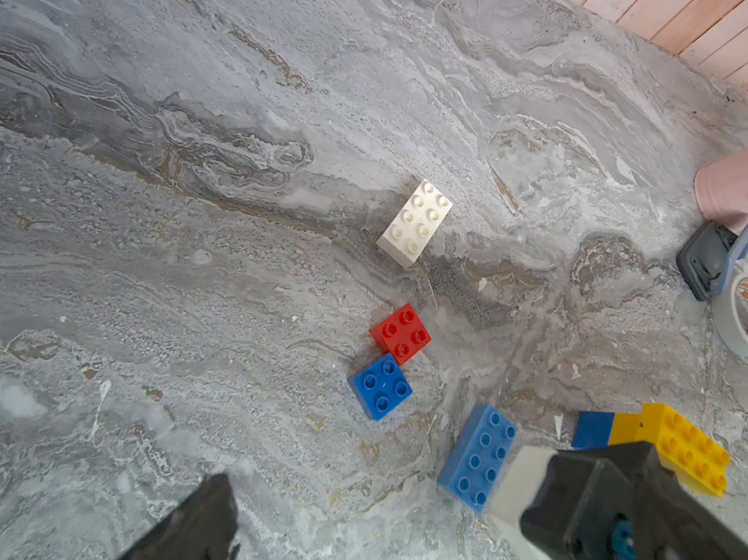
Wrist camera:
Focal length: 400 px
How far am I from the joined blue-and-yellow stem, measured at the fingertips? Use millimeters. A rough figure will do. Leave out the unit. Answer: 260
gripper has to go left to reach the white oblong brick? Return a boolean. Answer: True
Say the depth of the white oblong brick. Use millimeters. A rough figure will do. Leave out the unit. Answer: 315
